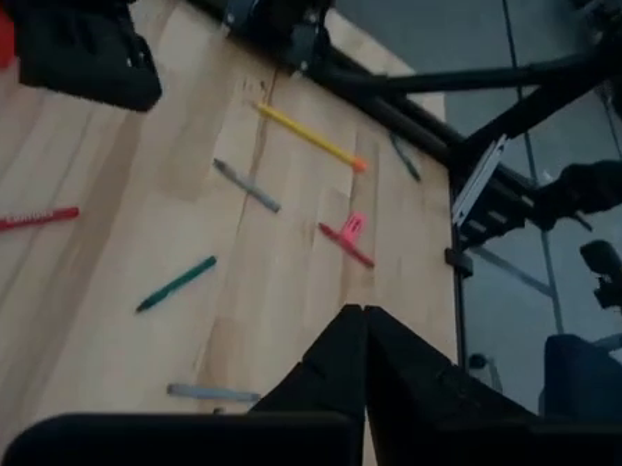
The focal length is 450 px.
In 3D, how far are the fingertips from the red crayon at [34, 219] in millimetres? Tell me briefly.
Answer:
Roughly 350 mm.
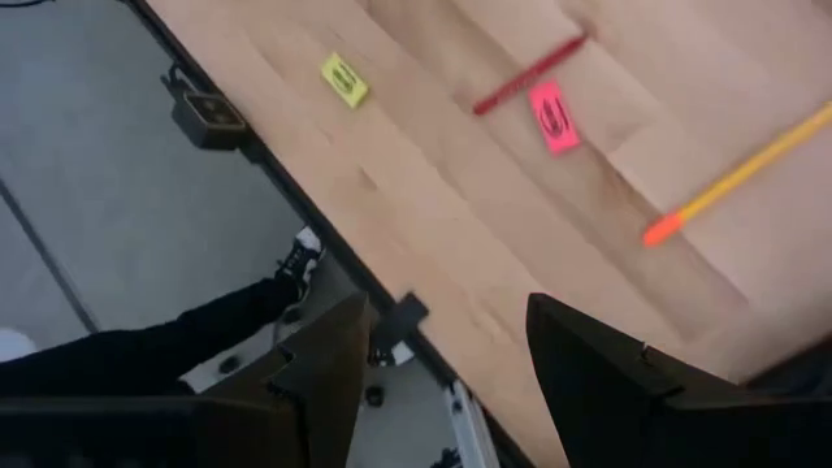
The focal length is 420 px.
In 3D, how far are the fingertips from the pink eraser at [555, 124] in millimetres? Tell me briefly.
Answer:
Roughly 220 mm.
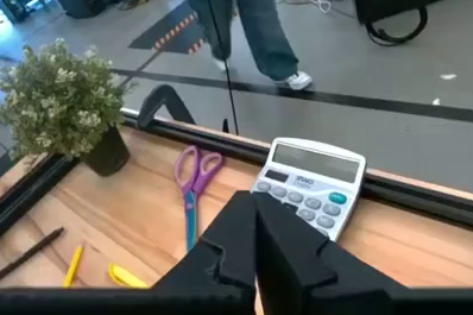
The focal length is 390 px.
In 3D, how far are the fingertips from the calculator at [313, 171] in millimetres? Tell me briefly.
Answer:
Roughly 325 mm.
